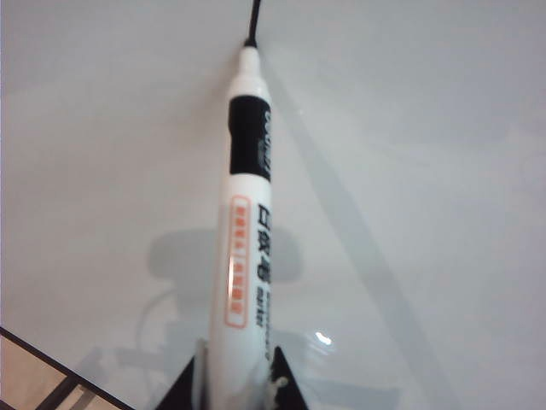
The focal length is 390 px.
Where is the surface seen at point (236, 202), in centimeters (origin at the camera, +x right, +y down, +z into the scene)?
(-1.1, 0.0, 10.6)

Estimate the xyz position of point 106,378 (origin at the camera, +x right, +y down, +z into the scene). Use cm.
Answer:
(-17.8, 18.1, 40.4)

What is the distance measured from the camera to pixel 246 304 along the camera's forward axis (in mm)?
96

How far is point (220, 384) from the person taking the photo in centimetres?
8.3

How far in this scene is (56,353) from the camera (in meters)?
0.427

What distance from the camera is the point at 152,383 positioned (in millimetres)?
370

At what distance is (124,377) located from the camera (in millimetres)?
386

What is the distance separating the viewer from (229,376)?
0.279ft

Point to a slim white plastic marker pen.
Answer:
(248, 231)

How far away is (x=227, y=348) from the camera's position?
89mm

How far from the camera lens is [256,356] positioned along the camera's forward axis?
0.297 ft
